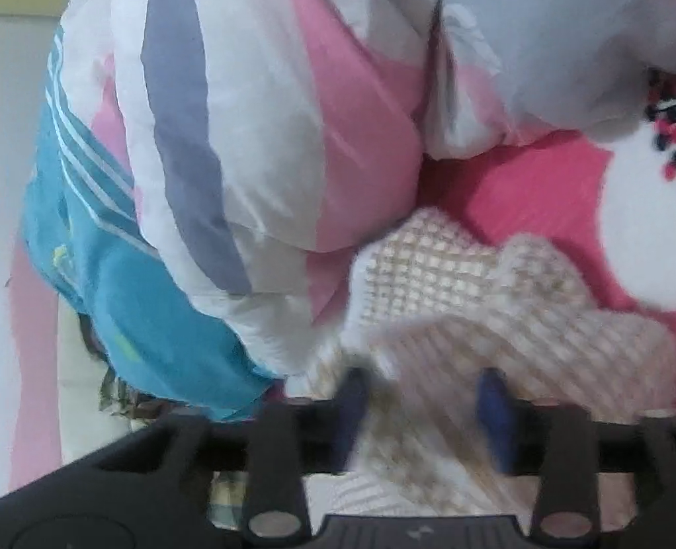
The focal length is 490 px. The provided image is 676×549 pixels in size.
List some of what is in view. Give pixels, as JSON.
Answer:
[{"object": "blue garment", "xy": [101, 269]}]

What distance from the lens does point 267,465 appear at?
76 mm

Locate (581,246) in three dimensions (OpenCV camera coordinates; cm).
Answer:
(13.4, -1.6, 25.3)

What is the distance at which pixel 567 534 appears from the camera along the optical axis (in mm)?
52

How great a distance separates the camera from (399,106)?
0.272 metres

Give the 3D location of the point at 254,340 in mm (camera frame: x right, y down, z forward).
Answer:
(-68, 53, 398)

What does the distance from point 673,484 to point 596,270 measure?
0.693 ft

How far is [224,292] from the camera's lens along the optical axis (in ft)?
1.118

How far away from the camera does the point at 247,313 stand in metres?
0.366

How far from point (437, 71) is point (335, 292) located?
180 millimetres

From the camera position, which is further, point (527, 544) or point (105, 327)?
point (105, 327)

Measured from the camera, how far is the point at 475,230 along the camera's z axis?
0.325 m

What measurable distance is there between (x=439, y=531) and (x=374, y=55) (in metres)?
0.243

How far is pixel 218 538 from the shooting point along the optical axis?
56mm

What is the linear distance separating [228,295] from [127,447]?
0.881ft

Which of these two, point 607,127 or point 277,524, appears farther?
point 607,127

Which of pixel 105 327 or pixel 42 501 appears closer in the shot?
pixel 42 501

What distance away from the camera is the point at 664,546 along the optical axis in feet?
0.147
